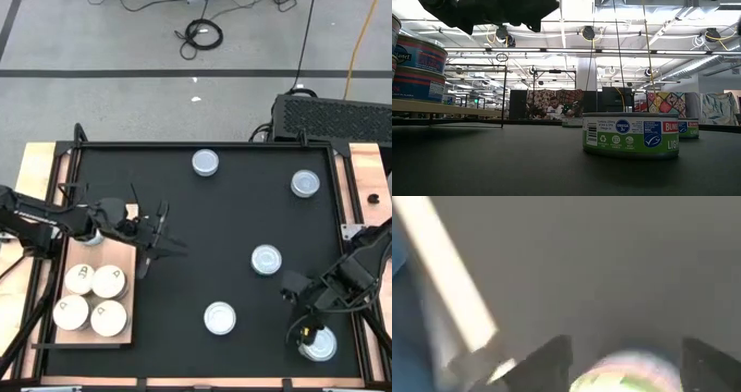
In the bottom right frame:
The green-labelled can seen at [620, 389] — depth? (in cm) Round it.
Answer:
~18 centimetres
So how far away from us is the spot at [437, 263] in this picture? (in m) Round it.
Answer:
~0.29 metres
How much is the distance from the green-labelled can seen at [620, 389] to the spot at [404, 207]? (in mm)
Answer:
~229 millimetres
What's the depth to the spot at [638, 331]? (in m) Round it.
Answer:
~0.23 metres
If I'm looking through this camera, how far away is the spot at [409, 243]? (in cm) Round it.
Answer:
~30 centimetres
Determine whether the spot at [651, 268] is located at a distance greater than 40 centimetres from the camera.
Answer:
No
